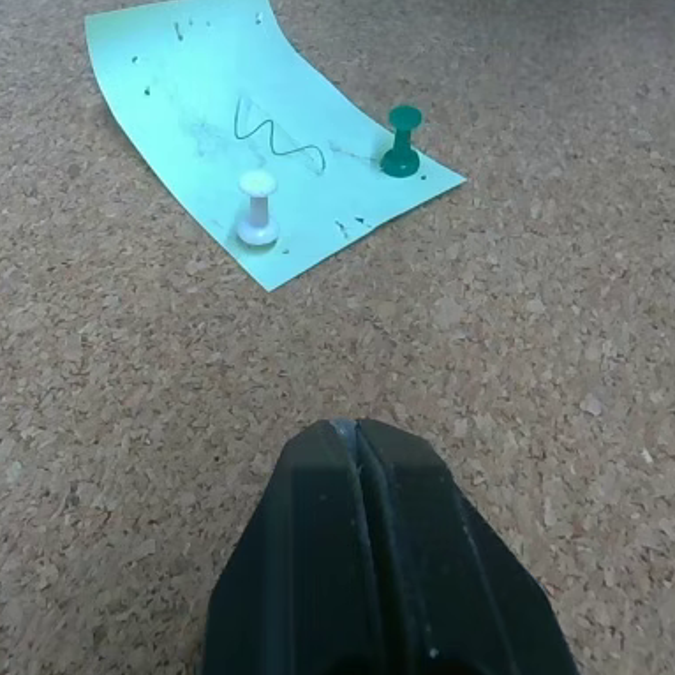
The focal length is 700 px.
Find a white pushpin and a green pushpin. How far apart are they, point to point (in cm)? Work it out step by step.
White pushpin: at (258, 228), depth ≈ 13.2 cm
Green pushpin: at (402, 161), depth ≈ 14.4 cm
Gap in the image plane ≈ 3.4 cm
Depth gap = 14.4 - 13.2 = 1.2 cm
Total distance = √(gap in the image plane² + depth gap²) = √(3.4² + 1.2²) = 3.6 cm
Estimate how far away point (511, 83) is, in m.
0.17
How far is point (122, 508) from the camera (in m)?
0.10
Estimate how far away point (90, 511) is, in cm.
10.0
